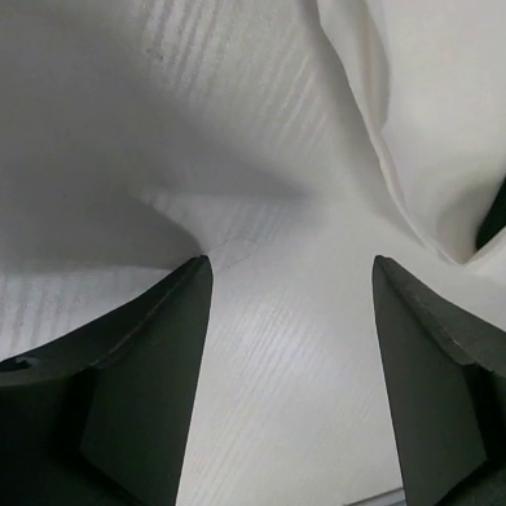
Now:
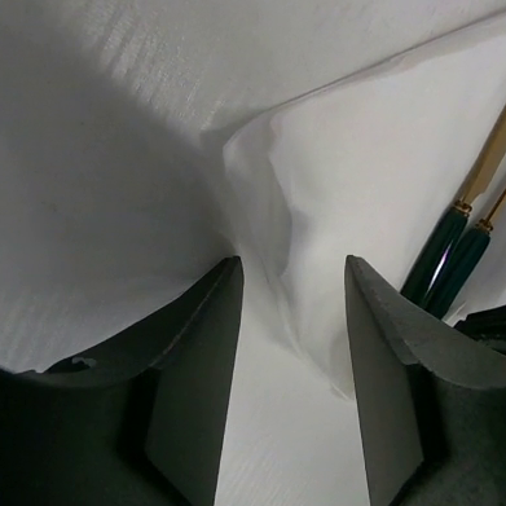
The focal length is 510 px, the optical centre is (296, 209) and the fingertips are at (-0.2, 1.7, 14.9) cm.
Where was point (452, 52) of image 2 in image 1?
out of view
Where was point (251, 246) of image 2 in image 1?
[348, 99]
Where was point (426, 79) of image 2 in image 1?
out of view
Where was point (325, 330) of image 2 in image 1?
[430, 204]
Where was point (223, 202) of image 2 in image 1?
[318, 53]
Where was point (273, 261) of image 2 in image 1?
[373, 114]
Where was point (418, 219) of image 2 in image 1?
out of view
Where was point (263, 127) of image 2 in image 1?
out of view
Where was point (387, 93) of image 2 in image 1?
out of view
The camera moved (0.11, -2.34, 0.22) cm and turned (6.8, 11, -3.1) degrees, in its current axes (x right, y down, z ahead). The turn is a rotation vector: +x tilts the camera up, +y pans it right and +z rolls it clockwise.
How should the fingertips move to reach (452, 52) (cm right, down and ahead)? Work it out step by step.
In image 1: out of view, so can't triangulate
Estimated depth ~ 17.0 cm
Right of the camera = (x - centre x) * depth / focal length = (452 - 296) * 17.0 / 510 = 5.2 cm
Down from the camera = (y - centre y) * depth / focal length = (52 - 209) * 17.0 / 510 = -5.2 cm
Offset = (right, down, depth) - fingertips = (5.2, -5.2, 17.0) - (-0.2, 1.7, 14.9) = (5.4, -6.9, 2.1) cm
Between the fingers? no
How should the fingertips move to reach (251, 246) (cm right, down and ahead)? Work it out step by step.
In image 1: (348, 99)
Lens distortion: small
Without the rotation = (348, 99) rotated by (-6.8, -11, 3.1) degrees = (254, 162)
Shift in y = 162 - 246 = -84 px
Pixels from centre = 162 - 209 = -47 px
Depth = (focal length * move down - pixels from centre * move ahead) / shift = (510 * (-2.34) - (-47) * 0.22) / (-84) = (-1193.4 - (-10.34)) / (-84) = -1183.06 / (-84) = 14.1 cm
Right of the camera = (x - centre x) * depth / focal length = (251 - 296) * 14.1 / 510 = -1.2 cm
Down from the camera = (y - centre y) * depth / focal length = (246 - 209) * 14.1 / 510 = 1.0 cm
Offset = (right, down, depth) - fingertips = (-1.2, 1.0, 14.1) - (-0.2, 1.7, 14.9) = (-1.0, -0.7, -0.8) cm
Between the fingers? maybe
